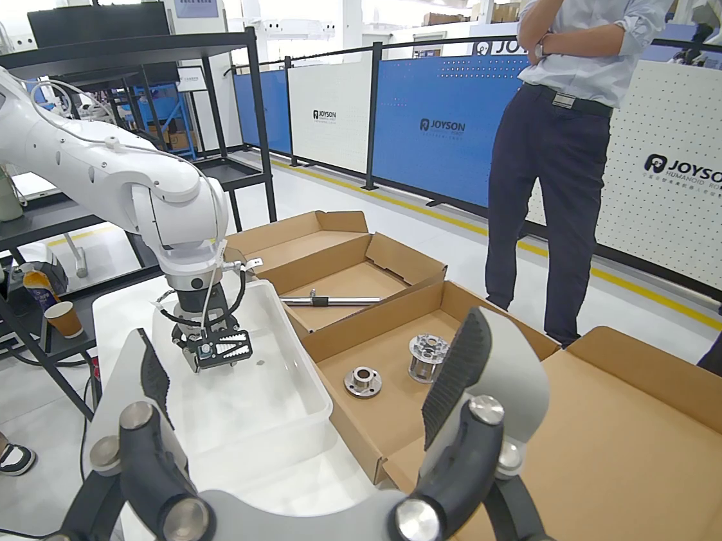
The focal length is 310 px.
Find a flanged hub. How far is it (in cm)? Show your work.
Pixel: (362, 380)
Edge pixels: (347, 390), (379, 374)
Apparent span = sqrt((379 - 347)^2 + (390 - 374)^2) = 36 px
Real span ≈ 5.4 cm
Depth = focal length * real span / apparent span = 310 * 5.4 / 36 = 46.5 cm
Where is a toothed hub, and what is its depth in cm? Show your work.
Pixel: (427, 348)
Edge pixels: (419, 381), (431, 334)
Apparent span = sqrt((431 - 419)^2 + (381 - 334)^2) = 49 px
Real span ≈ 7.4 cm
Depth = focal length * real span / apparent span = 310 * 7.4 / 49 = 46.8 cm
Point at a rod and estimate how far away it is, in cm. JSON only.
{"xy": [332, 301], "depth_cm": 62.5}
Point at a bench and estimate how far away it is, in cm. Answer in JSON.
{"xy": [299, 466], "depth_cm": 36.8}
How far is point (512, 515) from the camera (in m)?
0.069
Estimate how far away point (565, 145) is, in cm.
82.0
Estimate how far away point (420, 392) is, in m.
0.451
